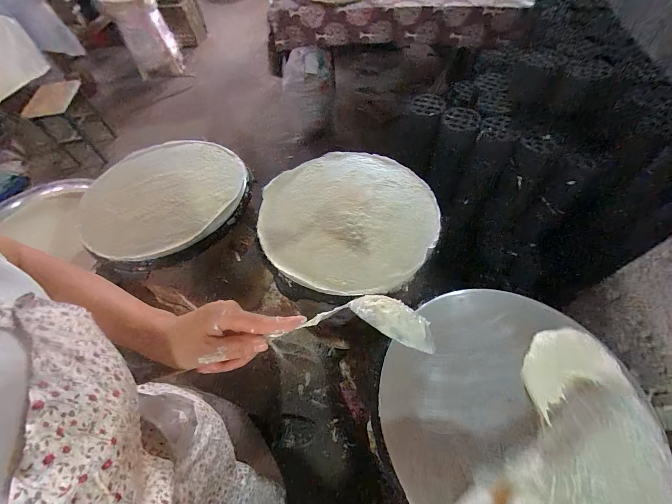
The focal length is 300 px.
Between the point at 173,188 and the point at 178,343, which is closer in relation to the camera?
the point at 178,343

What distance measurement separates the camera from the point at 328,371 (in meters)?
1.311

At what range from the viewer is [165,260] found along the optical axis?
0.648 meters

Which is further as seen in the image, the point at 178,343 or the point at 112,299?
the point at 112,299

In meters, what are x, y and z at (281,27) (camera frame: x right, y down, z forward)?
(-0.263, -1.080, 1.450)

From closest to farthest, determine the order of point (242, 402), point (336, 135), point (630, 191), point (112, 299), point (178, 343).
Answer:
point (178, 343), point (112, 299), point (630, 191), point (242, 402), point (336, 135)

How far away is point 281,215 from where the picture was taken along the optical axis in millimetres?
657

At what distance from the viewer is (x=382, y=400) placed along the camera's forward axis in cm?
45.0

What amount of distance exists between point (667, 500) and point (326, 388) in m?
1.057

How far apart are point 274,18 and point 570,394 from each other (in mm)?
1780

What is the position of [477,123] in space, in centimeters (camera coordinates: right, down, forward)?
(37.9, -34.6, 81.0)

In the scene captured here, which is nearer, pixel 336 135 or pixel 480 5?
pixel 480 5

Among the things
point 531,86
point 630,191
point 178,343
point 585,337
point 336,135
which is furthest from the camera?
point 336,135

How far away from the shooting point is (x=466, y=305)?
0.526 meters

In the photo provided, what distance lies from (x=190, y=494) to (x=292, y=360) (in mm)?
1043

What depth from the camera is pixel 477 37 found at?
1.551m

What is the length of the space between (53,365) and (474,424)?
473mm

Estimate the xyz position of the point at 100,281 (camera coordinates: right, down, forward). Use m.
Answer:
(-0.291, 0.036, 0.371)

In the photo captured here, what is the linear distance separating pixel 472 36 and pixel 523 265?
4.346ft

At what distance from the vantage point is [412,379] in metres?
0.464

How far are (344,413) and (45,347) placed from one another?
3.942 ft

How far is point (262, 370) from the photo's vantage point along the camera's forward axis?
134.3 cm

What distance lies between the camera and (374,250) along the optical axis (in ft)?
1.946
